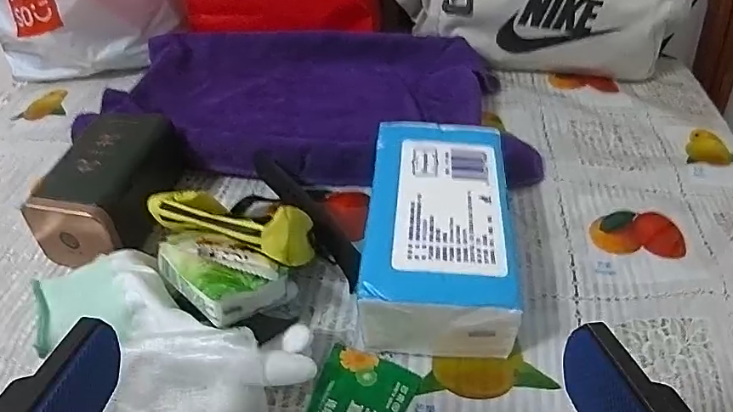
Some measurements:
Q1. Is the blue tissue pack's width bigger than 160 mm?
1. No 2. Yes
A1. 1. No

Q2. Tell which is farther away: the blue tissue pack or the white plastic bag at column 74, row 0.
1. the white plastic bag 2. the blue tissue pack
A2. 1. the white plastic bag

